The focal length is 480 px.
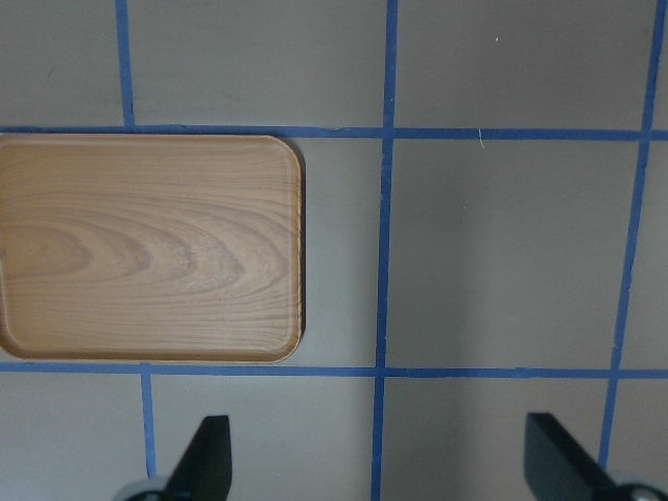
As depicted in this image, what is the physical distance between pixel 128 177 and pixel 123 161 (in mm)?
16

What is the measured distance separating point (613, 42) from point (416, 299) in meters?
0.297

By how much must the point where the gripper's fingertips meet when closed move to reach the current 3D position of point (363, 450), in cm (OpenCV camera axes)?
(1.5, 15.6, 35.5)

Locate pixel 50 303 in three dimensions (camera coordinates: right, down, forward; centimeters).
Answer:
(-28.9, 5.4, 48.4)

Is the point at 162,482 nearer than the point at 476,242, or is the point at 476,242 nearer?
the point at 476,242

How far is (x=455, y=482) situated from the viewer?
523mm

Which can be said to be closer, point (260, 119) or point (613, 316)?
point (260, 119)

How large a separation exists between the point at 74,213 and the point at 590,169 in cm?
49.7

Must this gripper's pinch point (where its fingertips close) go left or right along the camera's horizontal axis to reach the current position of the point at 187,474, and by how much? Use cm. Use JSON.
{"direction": "left", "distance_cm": 4.8}

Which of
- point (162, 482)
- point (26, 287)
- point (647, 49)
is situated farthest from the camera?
point (162, 482)

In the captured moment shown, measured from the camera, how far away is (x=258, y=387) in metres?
0.502

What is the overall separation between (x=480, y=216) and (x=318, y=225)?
157 mm

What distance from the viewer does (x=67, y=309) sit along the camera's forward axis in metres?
0.485

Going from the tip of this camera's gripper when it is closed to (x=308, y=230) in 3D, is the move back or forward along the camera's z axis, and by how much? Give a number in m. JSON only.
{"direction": "forward", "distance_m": 0.310}

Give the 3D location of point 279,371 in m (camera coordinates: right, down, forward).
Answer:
(-0.061, 0.125, 0.498)

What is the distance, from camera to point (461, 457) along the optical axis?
51.7 centimetres

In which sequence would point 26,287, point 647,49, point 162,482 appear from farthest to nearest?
1. point 162,482
2. point 26,287
3. point 647,49

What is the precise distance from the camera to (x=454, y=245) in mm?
473

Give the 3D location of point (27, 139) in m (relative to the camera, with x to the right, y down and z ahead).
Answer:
(-0.293, -0.104, 0.454)

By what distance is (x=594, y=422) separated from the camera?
50.8 cm

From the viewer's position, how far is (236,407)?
506 mm

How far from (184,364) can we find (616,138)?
18.83 inches

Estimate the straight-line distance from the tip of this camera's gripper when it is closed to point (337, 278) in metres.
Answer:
0.321

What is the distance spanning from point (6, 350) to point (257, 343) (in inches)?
10.05

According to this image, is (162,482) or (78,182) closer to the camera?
(78,182)

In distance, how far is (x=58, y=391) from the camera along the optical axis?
1.652 ft

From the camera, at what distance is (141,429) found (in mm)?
512
